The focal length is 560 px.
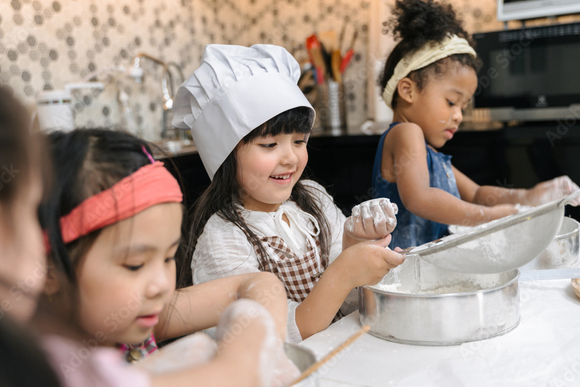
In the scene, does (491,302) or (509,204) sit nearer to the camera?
(491,302)

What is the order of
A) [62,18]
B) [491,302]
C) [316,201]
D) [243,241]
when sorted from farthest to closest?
[62,18], [316,201], [243,241], [491,302]

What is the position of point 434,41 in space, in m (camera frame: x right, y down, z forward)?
(0.39, -0.41, 1.55)

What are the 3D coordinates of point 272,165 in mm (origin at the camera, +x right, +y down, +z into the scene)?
(-35, -57, 1145)

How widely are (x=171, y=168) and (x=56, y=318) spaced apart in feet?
4.44

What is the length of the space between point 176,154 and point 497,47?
4.38 ft

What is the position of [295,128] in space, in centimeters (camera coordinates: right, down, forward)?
(1, -13, 117)

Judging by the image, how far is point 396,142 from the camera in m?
1.55

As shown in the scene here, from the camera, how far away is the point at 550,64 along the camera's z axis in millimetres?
2182

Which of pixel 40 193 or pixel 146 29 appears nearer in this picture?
pixel 40 193

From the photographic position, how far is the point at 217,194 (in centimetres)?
121

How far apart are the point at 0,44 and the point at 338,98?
1603 mm

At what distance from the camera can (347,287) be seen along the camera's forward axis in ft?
3.03

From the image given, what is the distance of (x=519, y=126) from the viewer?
2.22 metres

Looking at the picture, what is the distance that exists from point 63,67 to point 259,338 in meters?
2.07

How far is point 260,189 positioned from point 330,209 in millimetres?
300

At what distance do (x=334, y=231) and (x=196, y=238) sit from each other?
36 cm

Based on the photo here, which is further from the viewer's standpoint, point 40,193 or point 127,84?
point 127,84

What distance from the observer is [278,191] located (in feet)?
3.84

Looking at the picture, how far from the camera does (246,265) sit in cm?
110

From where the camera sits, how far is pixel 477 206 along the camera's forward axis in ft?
4.53

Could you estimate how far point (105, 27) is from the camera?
2.45m

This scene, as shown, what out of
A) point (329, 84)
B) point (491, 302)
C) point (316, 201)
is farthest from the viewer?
point (329, 84)
